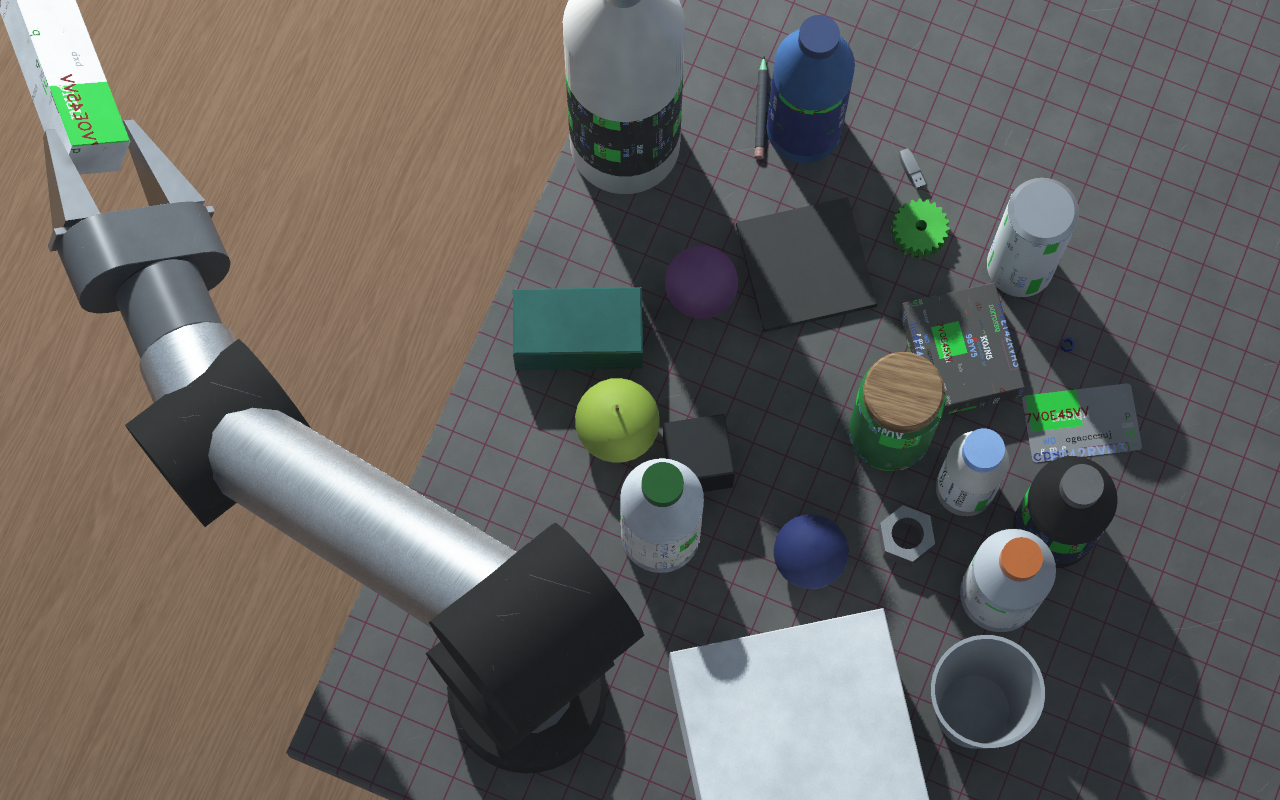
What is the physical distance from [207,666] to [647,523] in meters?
1.14

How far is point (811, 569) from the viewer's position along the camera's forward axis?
2.03m

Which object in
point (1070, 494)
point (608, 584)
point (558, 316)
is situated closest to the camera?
point (608, 584)

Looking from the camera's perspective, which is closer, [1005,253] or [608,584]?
[608,584]

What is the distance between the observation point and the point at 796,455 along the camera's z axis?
210.8 centimetres

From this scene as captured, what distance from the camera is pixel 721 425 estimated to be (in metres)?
2.06

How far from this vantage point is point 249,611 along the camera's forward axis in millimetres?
2993

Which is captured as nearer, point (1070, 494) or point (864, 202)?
point (1070, 494)

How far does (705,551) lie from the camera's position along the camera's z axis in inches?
82.17

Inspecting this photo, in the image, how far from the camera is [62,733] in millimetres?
2956

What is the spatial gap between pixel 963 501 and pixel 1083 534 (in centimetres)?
10.5

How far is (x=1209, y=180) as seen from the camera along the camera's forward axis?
2.17m

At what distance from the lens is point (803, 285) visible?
213.7 centimetres

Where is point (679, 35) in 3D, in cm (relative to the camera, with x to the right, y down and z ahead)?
(2.8, -26.0, 194.6)

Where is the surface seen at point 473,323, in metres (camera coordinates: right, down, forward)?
(-0.188, -0.086, 3.083)

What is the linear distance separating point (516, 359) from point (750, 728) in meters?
0.34

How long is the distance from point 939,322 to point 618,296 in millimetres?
249

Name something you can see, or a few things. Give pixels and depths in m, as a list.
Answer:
- jar [897,411]: 1.991 m
- bottle [810,91]: 2.041 m
